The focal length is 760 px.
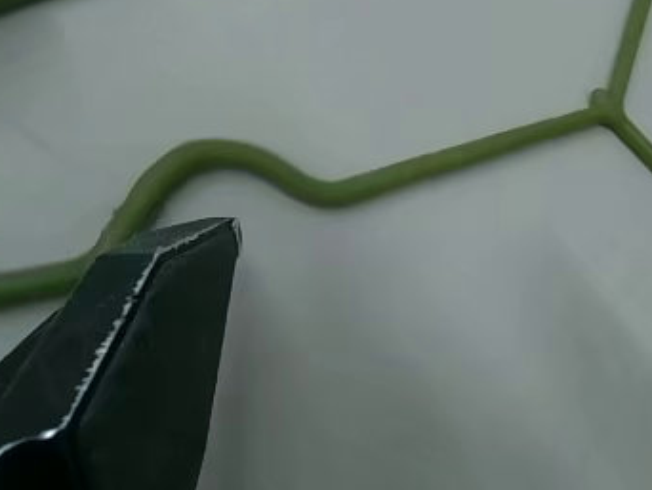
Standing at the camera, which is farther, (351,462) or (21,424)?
(351,462)

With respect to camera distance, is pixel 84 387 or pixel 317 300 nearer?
pixel 84 387

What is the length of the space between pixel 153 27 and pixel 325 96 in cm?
3.2

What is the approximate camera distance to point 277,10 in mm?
142

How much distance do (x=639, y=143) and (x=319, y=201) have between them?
0.076 m

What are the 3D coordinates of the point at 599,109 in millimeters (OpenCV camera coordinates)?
(60, -30, 158)

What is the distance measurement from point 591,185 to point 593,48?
0.122ft

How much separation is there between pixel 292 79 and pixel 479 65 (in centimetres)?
4.1

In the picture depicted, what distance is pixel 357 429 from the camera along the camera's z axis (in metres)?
0.117

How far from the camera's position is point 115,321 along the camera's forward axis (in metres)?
0.069

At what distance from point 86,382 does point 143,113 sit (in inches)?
2.77

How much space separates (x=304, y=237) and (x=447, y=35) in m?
0.057

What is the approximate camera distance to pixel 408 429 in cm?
11.9

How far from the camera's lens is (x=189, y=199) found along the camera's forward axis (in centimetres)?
12.3

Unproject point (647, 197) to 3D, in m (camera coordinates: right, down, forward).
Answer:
(0.068, -0.010, 0.153)

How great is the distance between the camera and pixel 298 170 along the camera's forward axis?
130mm

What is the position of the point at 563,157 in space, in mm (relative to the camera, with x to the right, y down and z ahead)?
(49, -18, 150)

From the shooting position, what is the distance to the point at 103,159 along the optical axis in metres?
0.120

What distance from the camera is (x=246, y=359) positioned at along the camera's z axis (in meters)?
0.116

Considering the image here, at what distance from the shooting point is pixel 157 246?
0.080m

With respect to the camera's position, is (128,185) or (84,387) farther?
(128,185)
